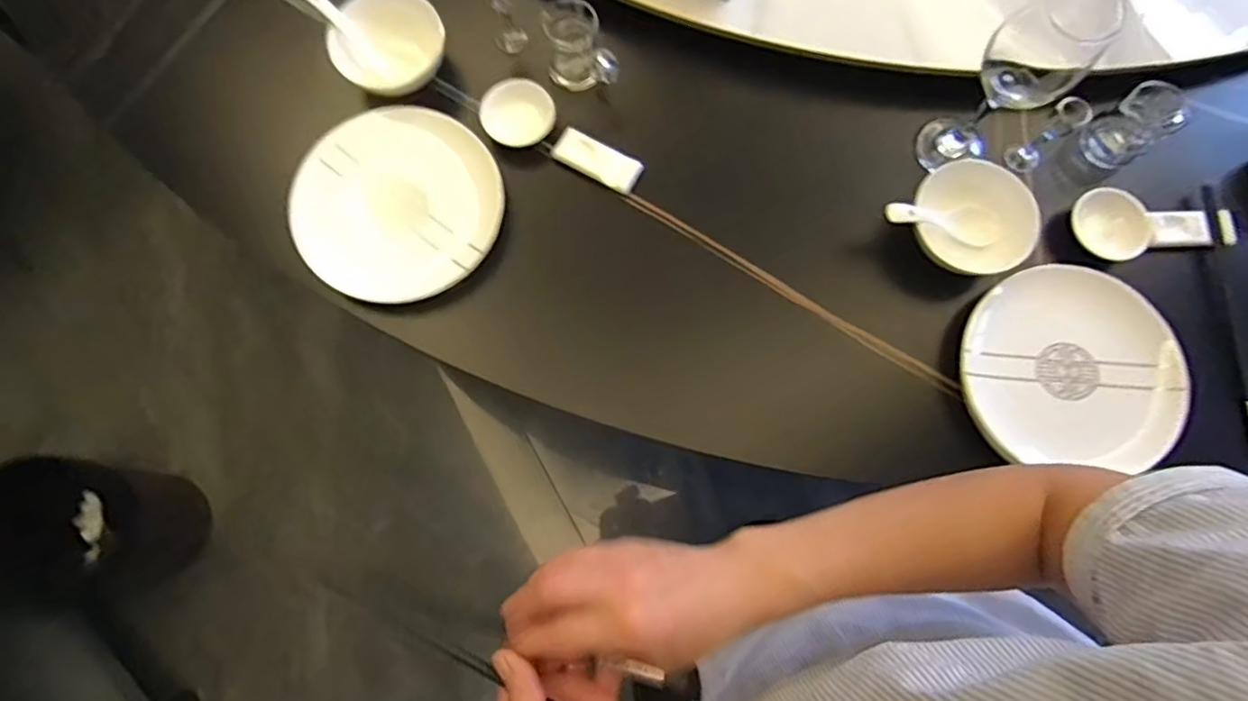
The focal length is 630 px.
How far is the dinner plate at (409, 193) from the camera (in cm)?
61.1
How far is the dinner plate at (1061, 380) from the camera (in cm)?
59.3
